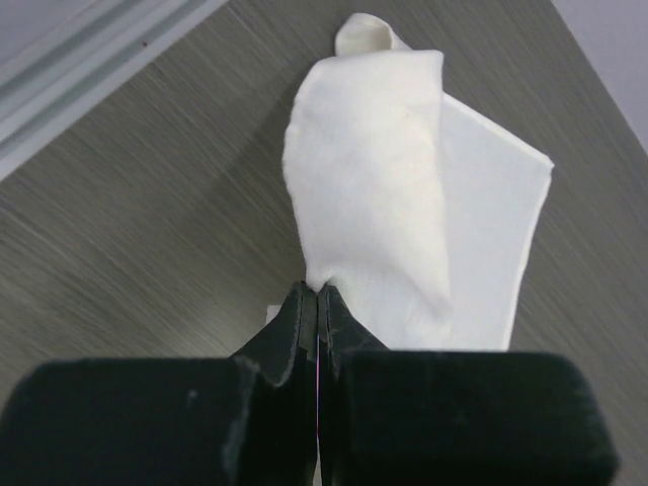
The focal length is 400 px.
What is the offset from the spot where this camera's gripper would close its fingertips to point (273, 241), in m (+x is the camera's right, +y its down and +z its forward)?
(-0.039, -0.021, 0.179)

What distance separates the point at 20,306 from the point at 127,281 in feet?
0.212

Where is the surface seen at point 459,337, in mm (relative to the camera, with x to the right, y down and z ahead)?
(135, 93, 399)

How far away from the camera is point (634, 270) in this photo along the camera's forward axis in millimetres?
518

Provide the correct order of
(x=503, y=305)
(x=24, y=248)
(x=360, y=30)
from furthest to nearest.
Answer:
(x=503, y=305) → (x=360, y=30) → (x=24, y=248)

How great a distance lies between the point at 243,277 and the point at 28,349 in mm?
149

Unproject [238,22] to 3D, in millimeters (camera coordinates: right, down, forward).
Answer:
(-71, -183, 324)

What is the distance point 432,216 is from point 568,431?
1.019ft

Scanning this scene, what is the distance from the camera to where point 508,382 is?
0.033 metres

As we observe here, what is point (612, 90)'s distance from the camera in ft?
1.670

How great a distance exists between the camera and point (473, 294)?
1.340 feet

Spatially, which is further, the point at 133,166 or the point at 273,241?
the point at 273,241

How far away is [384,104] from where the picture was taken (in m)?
0.339

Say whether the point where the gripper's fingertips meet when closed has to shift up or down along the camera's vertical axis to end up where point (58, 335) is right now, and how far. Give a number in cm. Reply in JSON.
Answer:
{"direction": "down", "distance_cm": 4.3}

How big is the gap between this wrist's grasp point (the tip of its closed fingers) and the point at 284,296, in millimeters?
184

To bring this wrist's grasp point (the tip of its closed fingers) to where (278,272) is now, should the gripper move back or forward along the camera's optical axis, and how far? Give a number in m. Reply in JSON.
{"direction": "forward", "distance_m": 0.179}

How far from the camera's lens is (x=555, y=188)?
0.465 metres

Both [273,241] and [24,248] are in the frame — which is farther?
[273,241]

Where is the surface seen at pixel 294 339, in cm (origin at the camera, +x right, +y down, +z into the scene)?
(-0.7, 2.2, 9.1)

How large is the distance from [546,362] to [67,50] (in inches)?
13.97

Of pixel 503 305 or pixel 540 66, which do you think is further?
pixel 540 66

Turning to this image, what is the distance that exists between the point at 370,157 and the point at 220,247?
137 mm

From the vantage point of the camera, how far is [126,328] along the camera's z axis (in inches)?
11.11

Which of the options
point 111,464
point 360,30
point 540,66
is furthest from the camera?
point 540,66

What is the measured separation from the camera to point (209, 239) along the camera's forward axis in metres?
0.308

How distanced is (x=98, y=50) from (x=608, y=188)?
0.576 m

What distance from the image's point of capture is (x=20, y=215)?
26.0 centimetres
